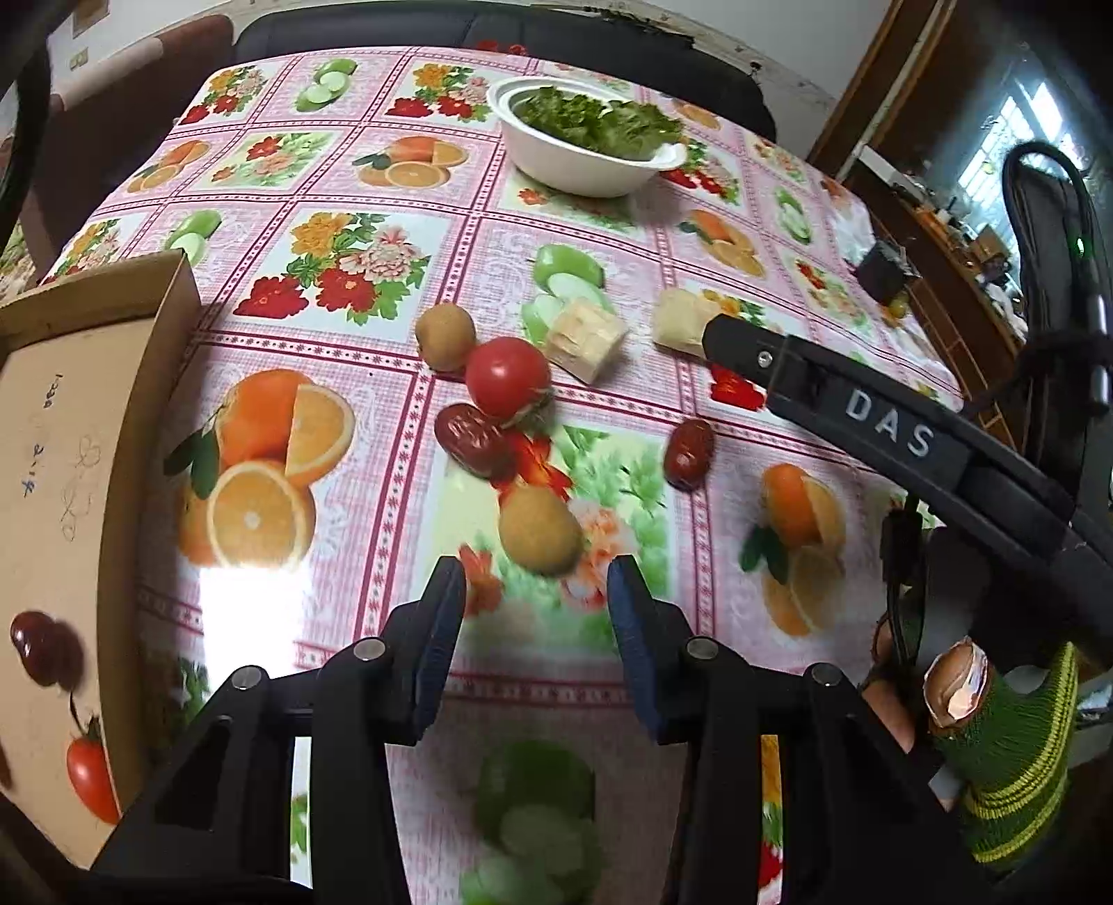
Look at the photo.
**Question:** Using only one horizontal arrow key, which one, right or left, walks a crosshair from the tomato @ [508, 378] onto the dark red date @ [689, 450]?
**Answer:** Right

**Question:** If this photo were flipped top-to-bottom, would the orange fruit @ [322, 429] be to the right or left of the tomato @ [508, 378]?
**Answer:** Left

**Question:** If an outpainting tool extended the scene outward past the orange fruit @ [322, 429], away from the dark red date, which border would grow, left or right?
**Answer:** Left

